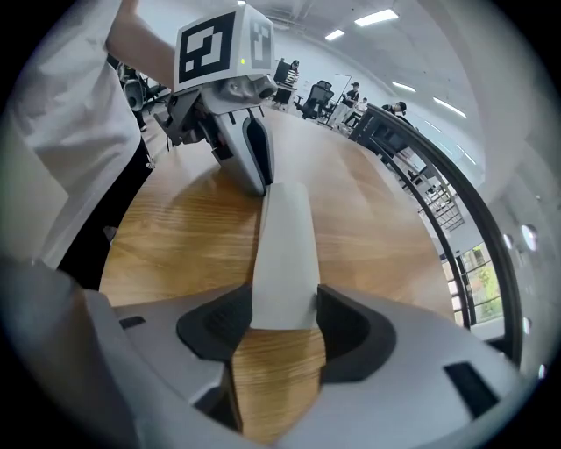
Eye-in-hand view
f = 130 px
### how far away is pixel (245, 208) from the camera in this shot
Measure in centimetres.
Roughly 16.0 centimetres.

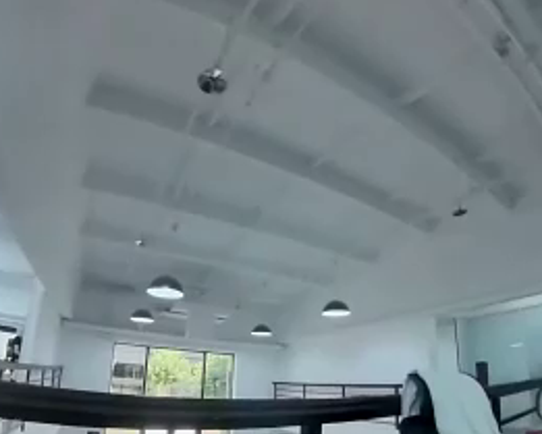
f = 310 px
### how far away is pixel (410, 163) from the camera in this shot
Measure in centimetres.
Roughly 370.7 centimetres.

